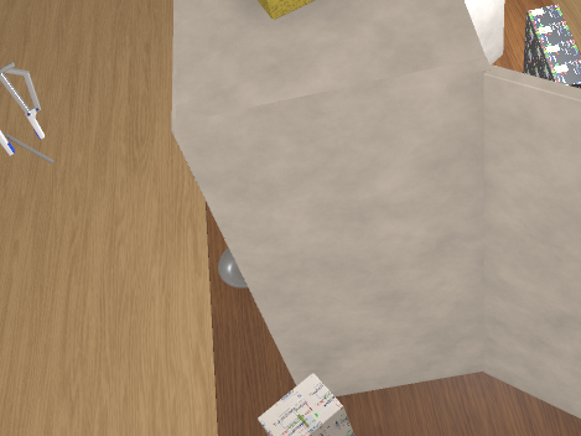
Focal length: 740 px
Estimate how far from the lens pixel (509, 9) is.

roughly 161.9 centimeters

Estimate how far from the lens pixel (375, 321) is.

roughly 99.3 centimeters

Where along the depth axis is the box at pixel (310, 430), counting from the camera?

roughly 98.4 centimeters

Please tell me the depth of pixel (499, 341) as seen from the camera.

roughly 103.1 centimeters

For this image, determine the depth of pixel (511, 352).

roughly 103.8 centimeters

